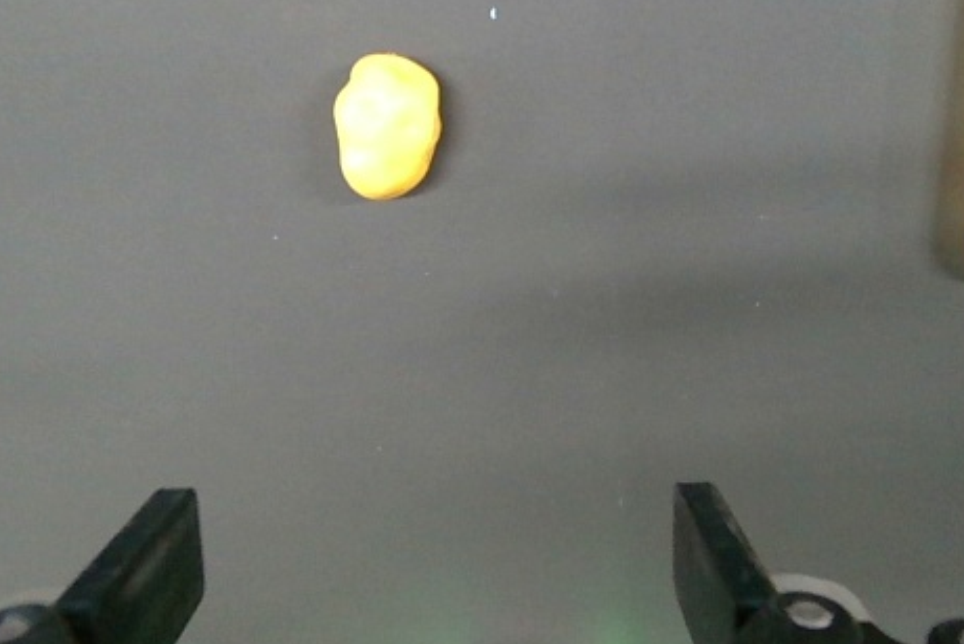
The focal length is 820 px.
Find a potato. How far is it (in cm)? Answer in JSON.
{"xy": [384, 129], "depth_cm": 50.5}
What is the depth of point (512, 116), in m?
0.554
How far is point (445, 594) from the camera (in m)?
0.667
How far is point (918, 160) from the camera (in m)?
0.559
